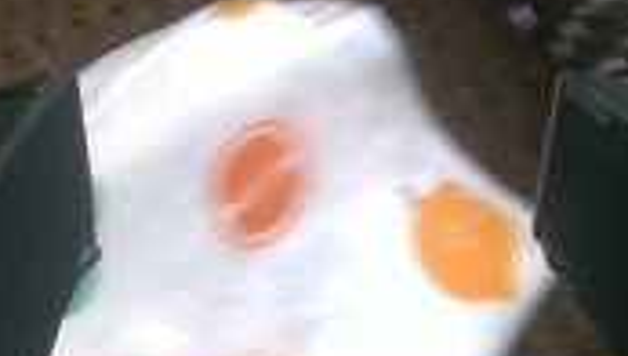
[request] Please tell me the depth of the point at (524, 107) as seen from the camera. Write numbers in words.
[reply] Twenty-four centimetres.
[request] Please report the distance between the lens and the point at (542, 41). Write numbers in words.
[reply] Twenty-three centimetres.
[request] In this picture, how far from the camera is the point at (328, 343)? Write numbers in words.
[reply] Nineteen centimetres.
[request] Estimate the camera's range to the point at (5, 346). Write numbers in words.
[reply] Eight centimetres.
[request] how far away is the point at (448, 78) from the point at (5, 346)
Write numbers in words.
[reply] Eighteen centimetres.
[request] Camera distance of the point at (448, 78)? Write numbers in words.
[reply] Twenty-four centimetres.
[request] What's the distance between the point at (328, 343) and the point at (542, 41)? Write numbers in words.
[reply] Eleven centimetres.
